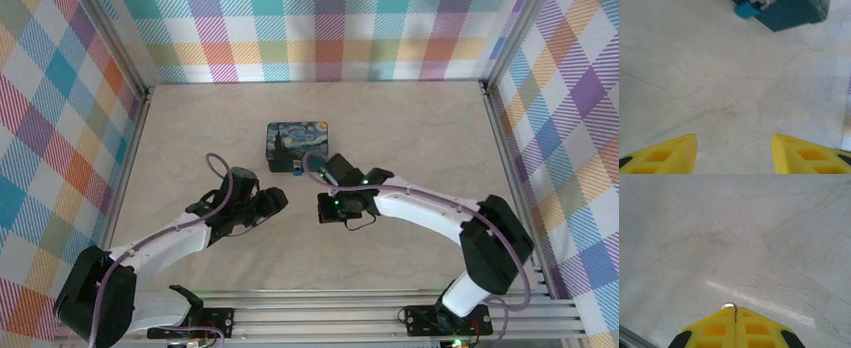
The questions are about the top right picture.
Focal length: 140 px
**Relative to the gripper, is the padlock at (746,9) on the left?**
No

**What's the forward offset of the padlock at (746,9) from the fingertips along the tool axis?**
Along the gripper's pointing direction, the padlock at (746,9) lies ahead of the fingertips by 12.9 cm.

